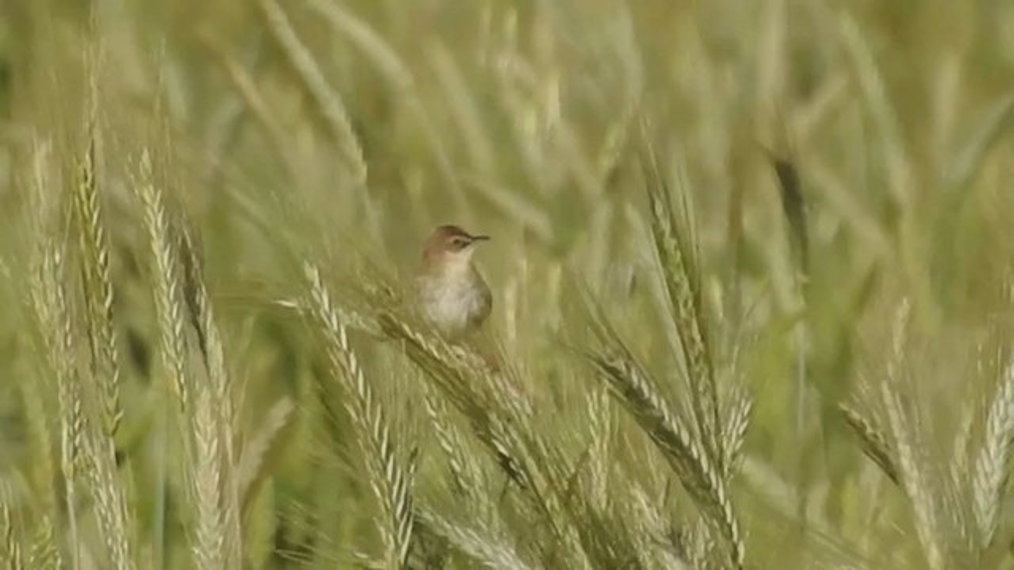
For the small brown bird seen at [452, 284], the width is 0.04 metres.
Measured from the camera, the small brown bird seen at [452, 284] is 2.08 metres away.
